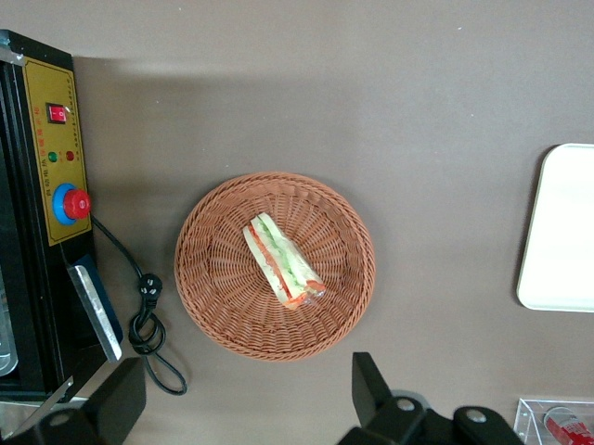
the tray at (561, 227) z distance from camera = 0.56 metres
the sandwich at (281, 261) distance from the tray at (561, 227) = 0.44 metres
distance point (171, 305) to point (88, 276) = 0.15 metres
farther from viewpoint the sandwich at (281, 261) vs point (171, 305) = point (171, 305)
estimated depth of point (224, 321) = 0.56 metres
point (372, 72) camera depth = 0.51 metres
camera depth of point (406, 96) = 0.52 metres
